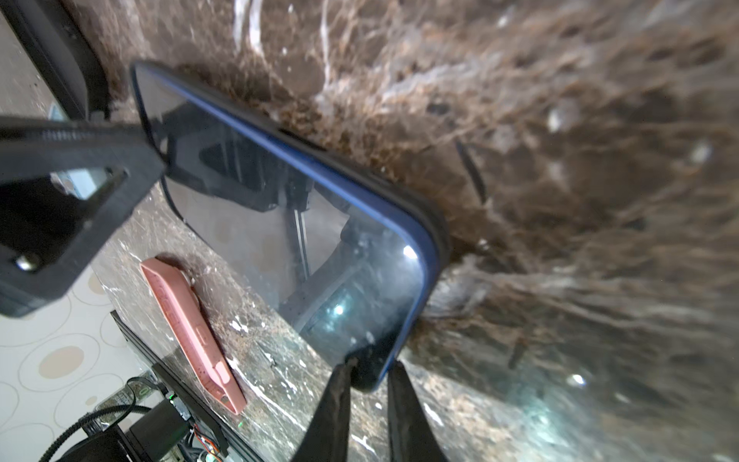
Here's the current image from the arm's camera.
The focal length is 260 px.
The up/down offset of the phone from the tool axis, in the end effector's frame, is 48 mm up.
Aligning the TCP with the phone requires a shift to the left.
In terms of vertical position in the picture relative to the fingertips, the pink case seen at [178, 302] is further up.
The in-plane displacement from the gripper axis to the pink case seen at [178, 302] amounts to 143 mm to the left and 46 mm down.
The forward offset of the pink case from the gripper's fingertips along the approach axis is 91 mm.
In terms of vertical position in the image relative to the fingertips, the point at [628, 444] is further down.
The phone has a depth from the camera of 83 mm.
